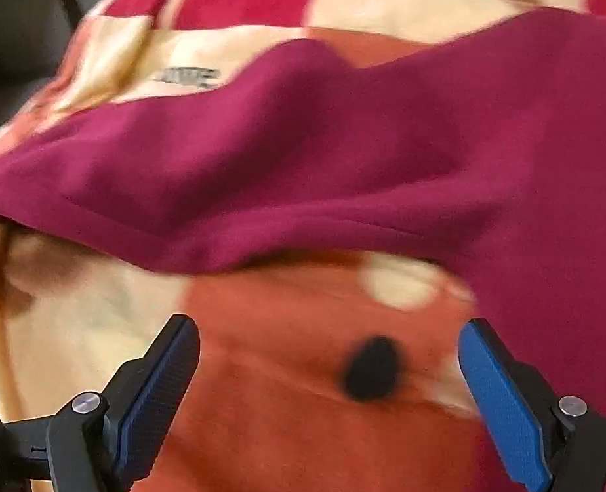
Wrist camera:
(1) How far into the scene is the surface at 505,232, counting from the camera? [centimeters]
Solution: ~15.4 centimeters
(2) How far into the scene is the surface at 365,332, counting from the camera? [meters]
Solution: ~0.160 meters
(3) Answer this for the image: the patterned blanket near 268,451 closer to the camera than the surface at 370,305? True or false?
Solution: True
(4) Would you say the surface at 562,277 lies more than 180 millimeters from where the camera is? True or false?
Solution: False
